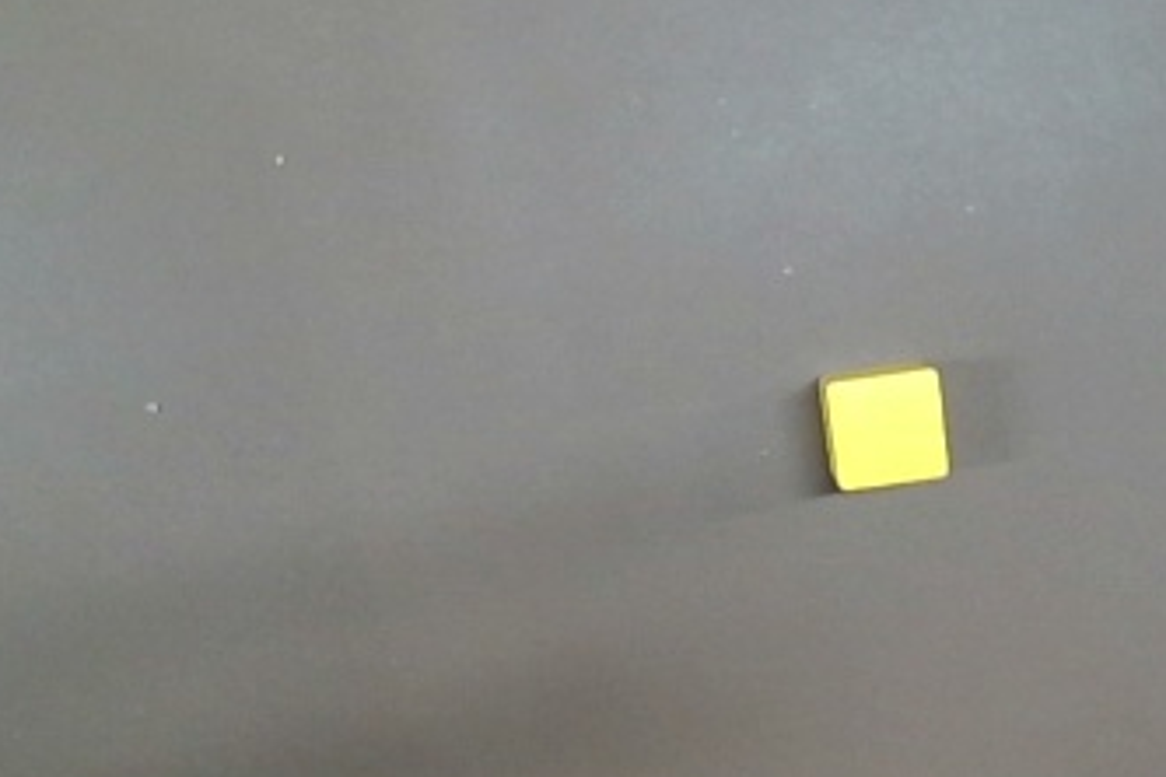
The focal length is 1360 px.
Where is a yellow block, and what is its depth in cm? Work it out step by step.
Location: (880, 414)
Endpoints: (829, 434), (944, 420)
Size in the image = sqrt((944 - 829)^2 + (434 - 420)^2) = 116 px
Real size: about 5.2 cm
Distance = focal length * real size / size in the image = 1360 * 5.2 / 116 = 61.0 cm
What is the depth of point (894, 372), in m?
0.651
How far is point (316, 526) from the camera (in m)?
0.668
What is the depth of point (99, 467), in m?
0.664
